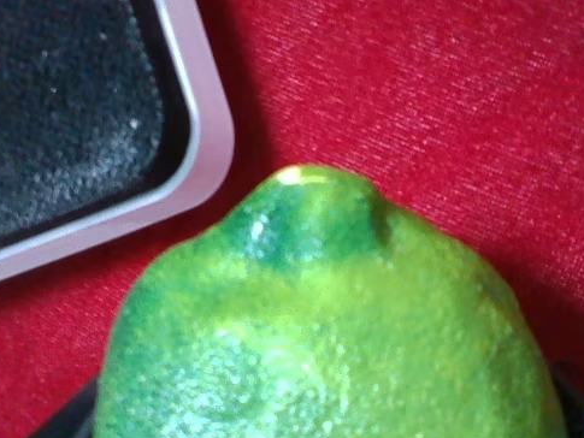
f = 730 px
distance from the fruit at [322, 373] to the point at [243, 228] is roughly 2.1 cm
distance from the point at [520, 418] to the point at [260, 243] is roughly 3.5 cm
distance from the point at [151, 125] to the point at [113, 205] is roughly 1.7 cm
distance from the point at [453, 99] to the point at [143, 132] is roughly 5.7 cm
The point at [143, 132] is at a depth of 12.5 cm.
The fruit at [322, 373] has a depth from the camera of 7.7 cm.
